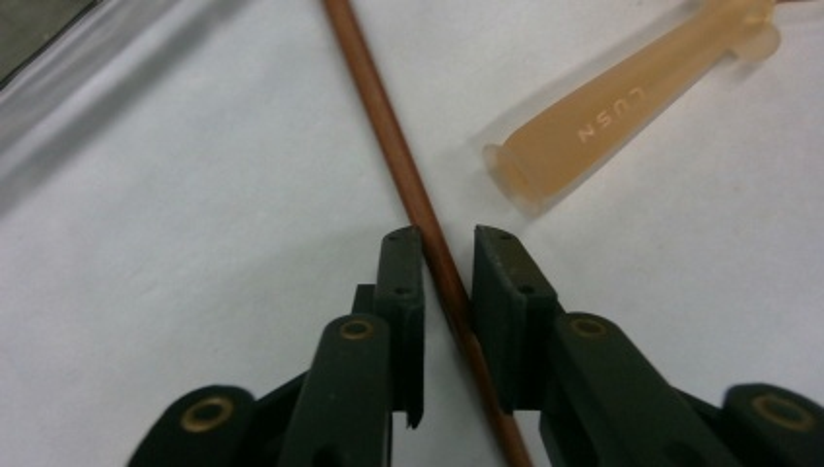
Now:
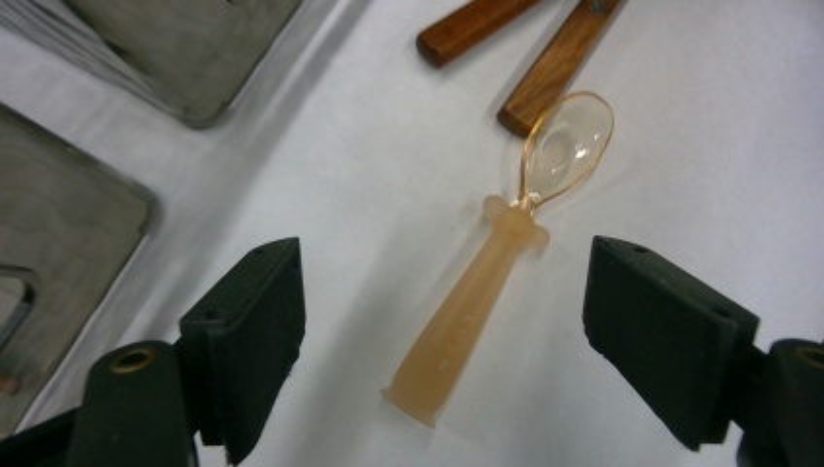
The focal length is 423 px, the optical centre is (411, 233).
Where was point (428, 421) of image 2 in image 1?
[532, 207]
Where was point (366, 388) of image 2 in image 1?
[462, 150]
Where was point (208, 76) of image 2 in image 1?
out of view
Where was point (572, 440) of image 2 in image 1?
[690, 313]
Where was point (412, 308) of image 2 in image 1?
[553, 79]
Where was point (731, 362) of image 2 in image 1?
on the gripper
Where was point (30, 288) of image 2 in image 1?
out of view
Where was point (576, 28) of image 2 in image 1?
out of view
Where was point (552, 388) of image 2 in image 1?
[691, 243]
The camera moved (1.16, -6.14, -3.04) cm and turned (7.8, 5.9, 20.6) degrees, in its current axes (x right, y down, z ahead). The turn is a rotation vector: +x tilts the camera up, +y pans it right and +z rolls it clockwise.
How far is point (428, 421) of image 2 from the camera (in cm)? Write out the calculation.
In image 1: (532, 207)
Lens distortion: small
Without the rotation = (532, 207) rotated by (-7.8, -5.9, -20.6) degrees = (480, 231)
Disparity in y = 231 − 421 = -190 px
Pixels from centre = 231 − 233 = -2 px
Depth = (focal length × move down − pixels from centre × move ahead) / disparity = (423 × (-6.14) − (-2) × (-3.04)) / (-190) = (-2597.22 − 6.08) / (-190) = -2603.3 / (-190) = 13.7 cm
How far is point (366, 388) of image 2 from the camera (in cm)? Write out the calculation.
In image 1: (462, 150)
Lens distortion: small
Without the rotation = (462, 150) rotated by (-7.8, -5.9, -20.6) degrees = (397, 203)
Disparity in y = 203 − 388 = -185 px
Pixels from centre = 203 − 233 = -30 px
Depth = (focal length × move down − pixels from centre × move ahead) / disparity = (423 × (-6.14) − (-30) × (-3.04)) / (-185) = (-2597.22 − 91.2) / (-185) = -2688.42 / (-185) = 14.5 cm
